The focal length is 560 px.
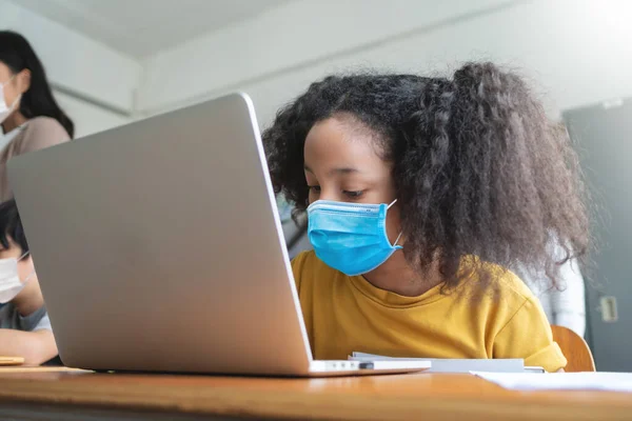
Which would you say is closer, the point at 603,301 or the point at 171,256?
the point at 171,256

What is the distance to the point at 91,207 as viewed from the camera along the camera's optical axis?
0.62 metres

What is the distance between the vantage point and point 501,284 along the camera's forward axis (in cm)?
95

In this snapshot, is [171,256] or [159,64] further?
[159,64]

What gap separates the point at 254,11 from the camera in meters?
3.13

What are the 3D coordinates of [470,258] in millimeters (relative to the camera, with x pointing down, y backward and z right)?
(82, -960, 265)

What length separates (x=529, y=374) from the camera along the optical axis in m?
0.57

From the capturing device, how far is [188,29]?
3.32 m

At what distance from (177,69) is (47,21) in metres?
0.75

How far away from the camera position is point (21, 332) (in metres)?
1.48

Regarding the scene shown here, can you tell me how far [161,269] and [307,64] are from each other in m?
2.45

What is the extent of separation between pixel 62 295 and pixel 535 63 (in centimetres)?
210

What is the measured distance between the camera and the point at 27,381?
513mm

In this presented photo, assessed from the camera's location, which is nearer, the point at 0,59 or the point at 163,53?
the point at 0,59

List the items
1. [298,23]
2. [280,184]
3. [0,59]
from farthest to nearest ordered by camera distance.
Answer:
[298,23] → [0,59] → [280,184]

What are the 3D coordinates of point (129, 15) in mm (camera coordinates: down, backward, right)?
(-1101, -3148, -1053)

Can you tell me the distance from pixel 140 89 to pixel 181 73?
1.18 ft

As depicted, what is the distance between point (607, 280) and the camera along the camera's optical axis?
188 cm

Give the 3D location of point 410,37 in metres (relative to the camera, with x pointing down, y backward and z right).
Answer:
(-0.81, -2.60, 0.44)

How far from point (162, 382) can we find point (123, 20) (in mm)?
3123

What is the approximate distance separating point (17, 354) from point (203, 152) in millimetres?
1103

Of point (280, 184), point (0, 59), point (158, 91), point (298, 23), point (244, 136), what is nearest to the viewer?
point (244, 136)

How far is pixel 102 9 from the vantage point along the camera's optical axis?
10.2 ft
